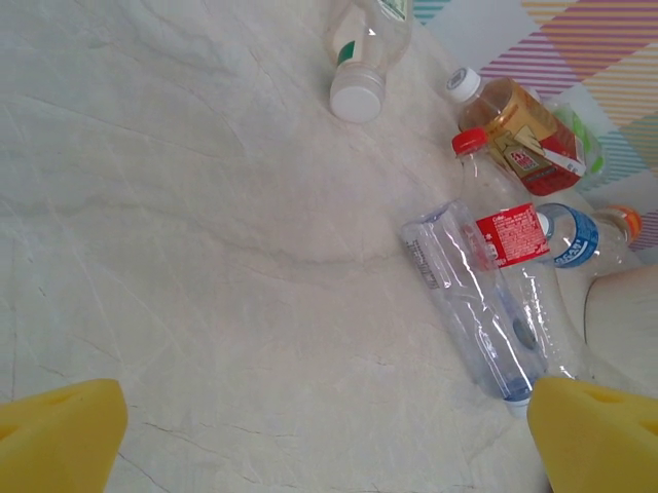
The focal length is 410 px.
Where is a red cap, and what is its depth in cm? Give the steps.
Pixel: (474, 139)
Edge pixels: (453, 149), (485, 133)
Size in pixels = sqrt((485 - 453)^2 + (149 - 133)^2) = 36 px
True size ≈ 3.1 cm
Depth = focal length * true size / size in pixels = 410 * 3.1 / 36 = 35.3 cm
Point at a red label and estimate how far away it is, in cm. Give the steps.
Pixel: (512, 233)
Edge pixels: (504, 212), (523, 261)
Size in pixels = sqrt((523 - 504)^2 + (261 - 212)^2) = 53 px
True size ≈ 4.4 cm
Depth = focal length * true size / size in pixels = 410 * 4.4 / 53 = 34.0 cm
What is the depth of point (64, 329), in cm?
18.4
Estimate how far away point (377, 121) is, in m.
0.35
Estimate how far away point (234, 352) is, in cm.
22.7
